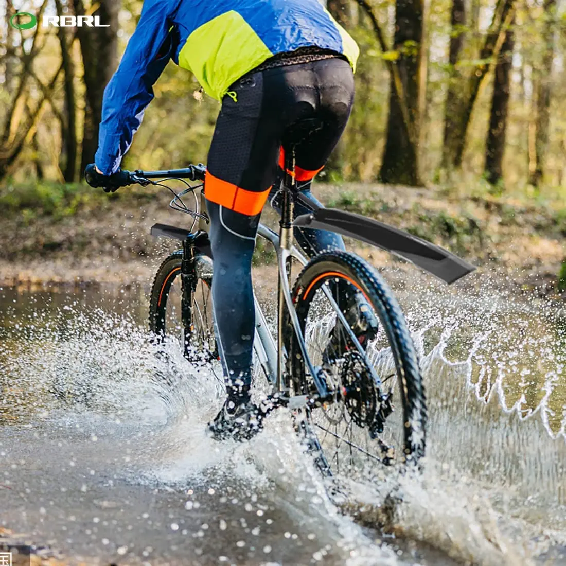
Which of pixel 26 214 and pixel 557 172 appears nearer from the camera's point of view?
pixel 26 214

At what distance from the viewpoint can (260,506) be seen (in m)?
2.90

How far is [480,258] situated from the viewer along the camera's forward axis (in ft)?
33.1

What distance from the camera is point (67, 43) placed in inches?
642

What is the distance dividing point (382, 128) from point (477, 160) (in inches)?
619

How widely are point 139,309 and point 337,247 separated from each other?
4074mm

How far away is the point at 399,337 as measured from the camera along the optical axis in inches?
102

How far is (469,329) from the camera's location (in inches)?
243

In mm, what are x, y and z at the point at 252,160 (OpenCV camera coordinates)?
(-120, -479, 2979)

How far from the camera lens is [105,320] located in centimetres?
652

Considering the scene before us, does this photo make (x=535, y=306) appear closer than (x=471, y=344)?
No

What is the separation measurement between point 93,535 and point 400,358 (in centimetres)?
124

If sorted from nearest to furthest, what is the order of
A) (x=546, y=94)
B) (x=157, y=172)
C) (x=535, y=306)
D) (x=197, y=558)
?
(x=197, y=558)
(x=157, y=172)
(x=535, y=306)
(x=546, y=94)

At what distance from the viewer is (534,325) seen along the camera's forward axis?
629 cm

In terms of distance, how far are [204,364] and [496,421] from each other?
4.96 feet

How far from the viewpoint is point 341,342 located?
10.0 ft

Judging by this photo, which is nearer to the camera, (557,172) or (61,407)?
(61,407)

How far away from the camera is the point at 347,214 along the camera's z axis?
2.95 meters

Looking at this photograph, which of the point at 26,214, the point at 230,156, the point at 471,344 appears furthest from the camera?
the point at 26,214

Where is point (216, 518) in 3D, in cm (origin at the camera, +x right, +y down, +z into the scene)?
(-25, 87, 281)

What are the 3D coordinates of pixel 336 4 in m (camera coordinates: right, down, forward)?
(0.90, -4.66, 12.72)

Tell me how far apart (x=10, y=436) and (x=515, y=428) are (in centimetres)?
247

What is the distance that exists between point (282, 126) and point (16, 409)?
7.50ft
